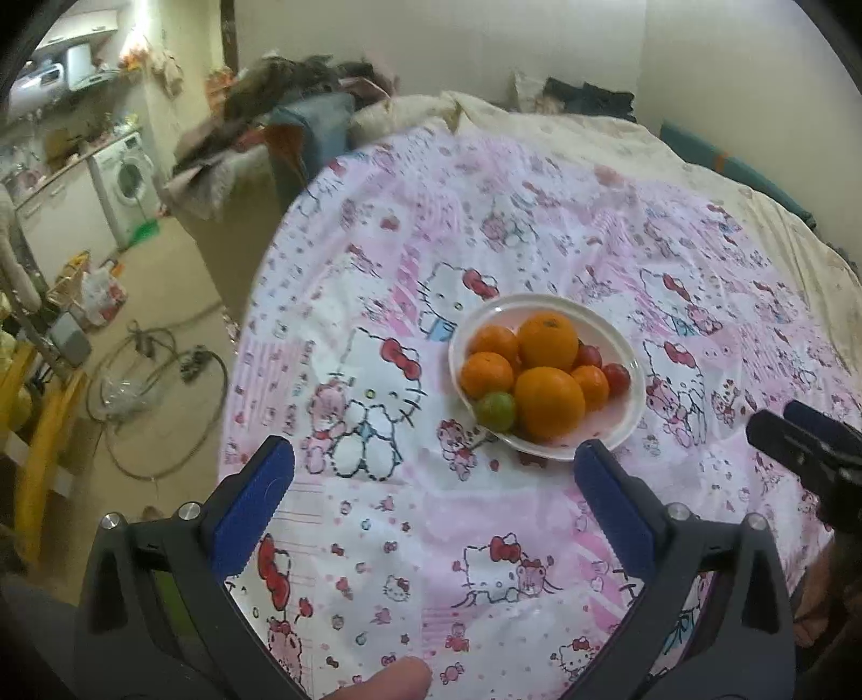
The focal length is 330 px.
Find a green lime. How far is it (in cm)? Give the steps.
Location: (496, 411)
Edge pixels: (488, 393), (503, 433)
Apparent size = √((503 - 488)² + (433 - 393)²) = 43 px
Real size ≈ 3.3 cm
Depth = focal length · real size / apparent size = 330 · 3.3 / 43 = 25.3 cm
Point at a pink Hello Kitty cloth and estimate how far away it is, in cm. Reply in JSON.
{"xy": [431, 539], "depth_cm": 20.2}
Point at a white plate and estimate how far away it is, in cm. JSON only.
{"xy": [628, 415], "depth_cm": 26.4}
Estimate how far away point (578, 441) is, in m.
0.260
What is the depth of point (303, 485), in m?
0.214
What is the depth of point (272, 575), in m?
0.175
